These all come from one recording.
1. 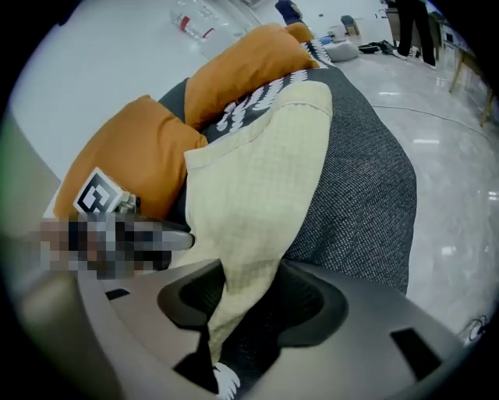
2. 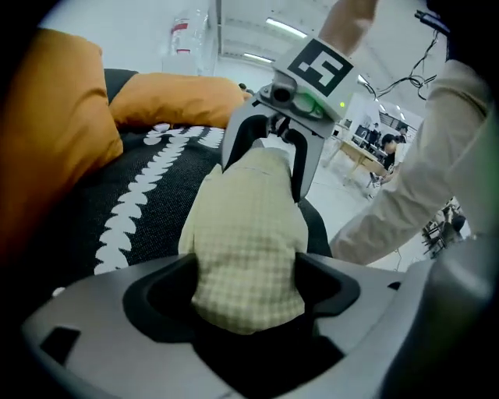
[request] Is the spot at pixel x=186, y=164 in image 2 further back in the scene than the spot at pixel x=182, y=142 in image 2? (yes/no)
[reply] No.
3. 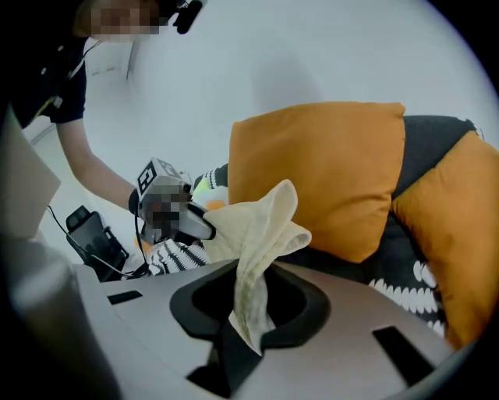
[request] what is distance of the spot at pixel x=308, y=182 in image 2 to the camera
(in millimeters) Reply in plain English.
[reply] The spot at pixel x=308, y=182 in image 2 appears at a camera distance of 122 mm.
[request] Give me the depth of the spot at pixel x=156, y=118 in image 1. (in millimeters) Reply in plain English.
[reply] The camera sees the spot at pixel x=156, y=118 in image 1 at a depth of 252 mm.
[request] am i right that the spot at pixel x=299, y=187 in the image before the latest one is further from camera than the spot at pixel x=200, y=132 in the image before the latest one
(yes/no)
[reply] No.
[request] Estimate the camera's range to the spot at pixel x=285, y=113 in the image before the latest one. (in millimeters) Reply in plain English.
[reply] Along the camera's viewing axis, the spot at pixel x=285, y=113 in the image before the latest one is 119 mm out.
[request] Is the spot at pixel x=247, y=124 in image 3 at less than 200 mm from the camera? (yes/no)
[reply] No.
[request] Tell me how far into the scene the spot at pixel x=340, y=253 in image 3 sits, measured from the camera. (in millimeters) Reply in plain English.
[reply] The spot at pixel x=340, y=253 in image 3 lies at roughly 215 mm from the camera.
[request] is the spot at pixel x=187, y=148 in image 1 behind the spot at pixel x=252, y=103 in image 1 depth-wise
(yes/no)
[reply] Yes.
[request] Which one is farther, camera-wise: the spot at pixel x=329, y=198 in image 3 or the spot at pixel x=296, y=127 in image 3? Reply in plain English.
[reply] Depth comparison of the spot at pixel x=329, y=198 in image 3 and the spot at pixel x=296, y=127 in image 3: the farther is the spot at pixel x=296, y=127 in image 3.
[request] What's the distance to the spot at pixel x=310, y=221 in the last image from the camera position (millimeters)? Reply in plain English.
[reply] In camera coordinates, the spot at pixel x=310, y=221 in the last image has a depth of 243 mm.
